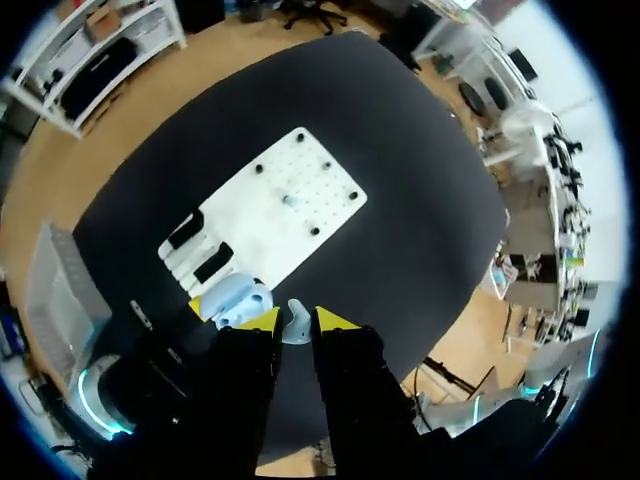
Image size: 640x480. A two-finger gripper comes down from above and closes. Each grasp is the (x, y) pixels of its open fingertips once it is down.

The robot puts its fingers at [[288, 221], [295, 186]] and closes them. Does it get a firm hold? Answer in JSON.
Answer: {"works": true}

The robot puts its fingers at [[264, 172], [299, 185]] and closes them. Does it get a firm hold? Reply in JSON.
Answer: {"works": false, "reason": "misses"}

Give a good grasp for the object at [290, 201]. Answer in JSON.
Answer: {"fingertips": [[289, 215], [294, 191]]}

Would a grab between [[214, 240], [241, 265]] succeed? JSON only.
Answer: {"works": true}

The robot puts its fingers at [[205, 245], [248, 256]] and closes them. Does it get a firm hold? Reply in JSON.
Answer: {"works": true}

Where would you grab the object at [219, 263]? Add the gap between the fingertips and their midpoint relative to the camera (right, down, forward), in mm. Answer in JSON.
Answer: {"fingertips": [[206, 251], [226, 274]], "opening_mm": 43, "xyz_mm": [-123, 40, 271]}

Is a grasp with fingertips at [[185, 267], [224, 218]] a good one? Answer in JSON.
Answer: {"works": false, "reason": "slips"}

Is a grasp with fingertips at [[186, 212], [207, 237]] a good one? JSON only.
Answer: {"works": true}

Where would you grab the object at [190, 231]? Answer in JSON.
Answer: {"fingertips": [[183, 218], [199, 241]]}

